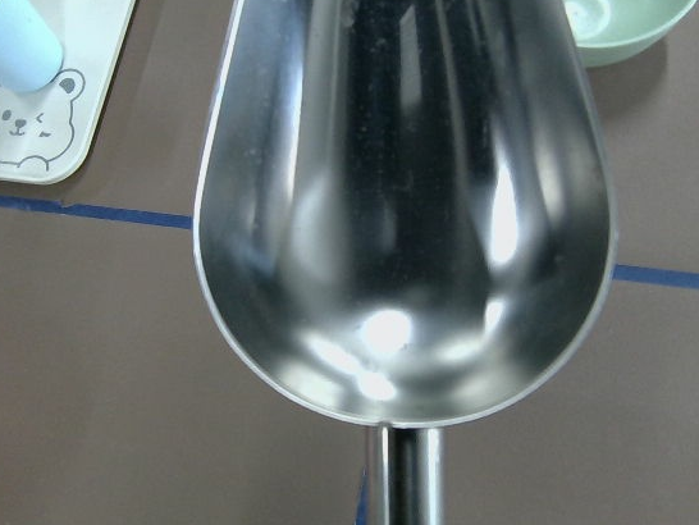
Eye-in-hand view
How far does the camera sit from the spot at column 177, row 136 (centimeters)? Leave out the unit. 44.7
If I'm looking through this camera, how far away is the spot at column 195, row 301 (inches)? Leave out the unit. 16.1
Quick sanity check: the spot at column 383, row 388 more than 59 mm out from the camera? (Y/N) Y.
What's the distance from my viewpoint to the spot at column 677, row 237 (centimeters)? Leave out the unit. 36.7
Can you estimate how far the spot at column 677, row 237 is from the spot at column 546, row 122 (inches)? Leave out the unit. 10.7
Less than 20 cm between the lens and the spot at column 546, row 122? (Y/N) Y.
